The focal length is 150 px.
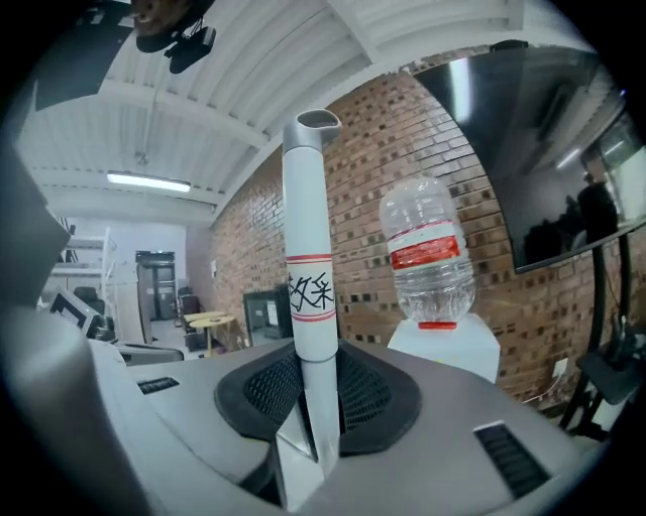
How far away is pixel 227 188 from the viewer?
8.357 ft

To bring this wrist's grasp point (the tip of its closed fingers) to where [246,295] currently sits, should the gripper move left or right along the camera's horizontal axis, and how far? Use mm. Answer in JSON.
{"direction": "left", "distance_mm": 440}

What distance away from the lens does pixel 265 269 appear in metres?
1.466

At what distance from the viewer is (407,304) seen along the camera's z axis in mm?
435

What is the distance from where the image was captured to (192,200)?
7.829 ft

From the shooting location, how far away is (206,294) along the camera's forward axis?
3.085m

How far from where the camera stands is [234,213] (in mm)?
2040

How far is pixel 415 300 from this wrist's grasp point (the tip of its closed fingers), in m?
0.411

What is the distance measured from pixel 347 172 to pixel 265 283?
122.9cm

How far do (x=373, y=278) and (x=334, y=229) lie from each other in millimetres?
404

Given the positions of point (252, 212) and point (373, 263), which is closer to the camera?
point (373, 263)

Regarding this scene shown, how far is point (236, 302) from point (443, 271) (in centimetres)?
227.8

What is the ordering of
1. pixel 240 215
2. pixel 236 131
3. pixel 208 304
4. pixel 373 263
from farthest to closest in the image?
pixel 208 304 > pixel 240 215 > pixel 236 131 > pixel 373 263

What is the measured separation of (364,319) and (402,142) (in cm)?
108.1

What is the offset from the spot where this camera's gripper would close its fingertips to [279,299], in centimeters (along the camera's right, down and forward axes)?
(-18.2, 13.7, 53.3)

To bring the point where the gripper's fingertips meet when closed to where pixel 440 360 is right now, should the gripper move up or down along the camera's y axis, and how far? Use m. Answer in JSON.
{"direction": "down", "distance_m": 0.204}

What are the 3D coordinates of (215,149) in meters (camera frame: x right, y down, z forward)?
(-1.524, -1.532, 1.640)

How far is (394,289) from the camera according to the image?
754 mm

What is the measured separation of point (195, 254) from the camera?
398.4 centimetres

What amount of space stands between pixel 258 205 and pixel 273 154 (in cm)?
60.7

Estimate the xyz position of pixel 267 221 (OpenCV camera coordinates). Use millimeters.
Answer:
(-547, -358, 1465)

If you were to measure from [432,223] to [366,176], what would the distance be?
640 mm

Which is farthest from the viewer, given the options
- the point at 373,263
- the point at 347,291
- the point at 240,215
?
the point at 240,215

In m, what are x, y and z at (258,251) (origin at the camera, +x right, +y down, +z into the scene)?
(-0.677, -0.055, 1.556)

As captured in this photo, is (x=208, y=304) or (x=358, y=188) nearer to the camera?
(x=358, y=188)

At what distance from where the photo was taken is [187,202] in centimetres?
234.7
